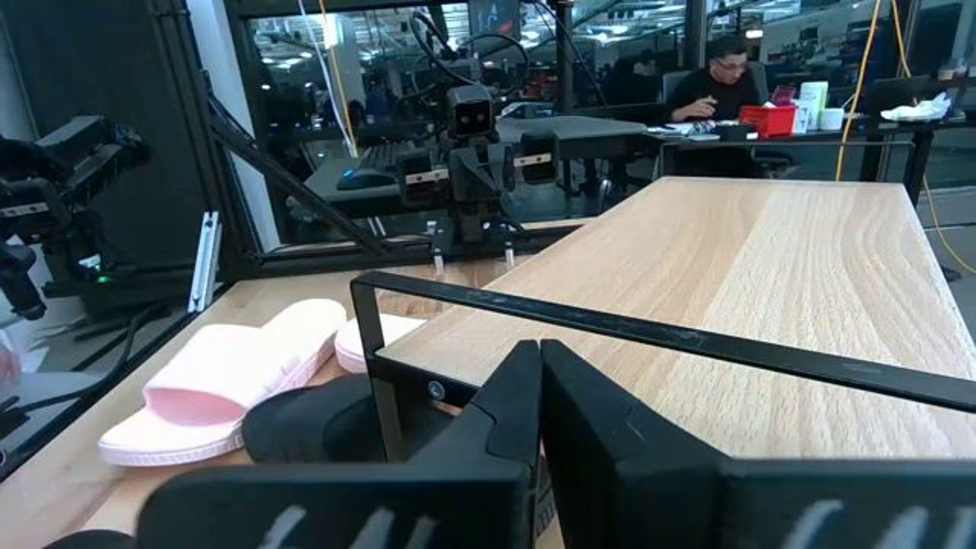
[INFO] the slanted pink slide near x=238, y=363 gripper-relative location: 0.219 m to the left, then 0.149 m down, then 0.248 m forward
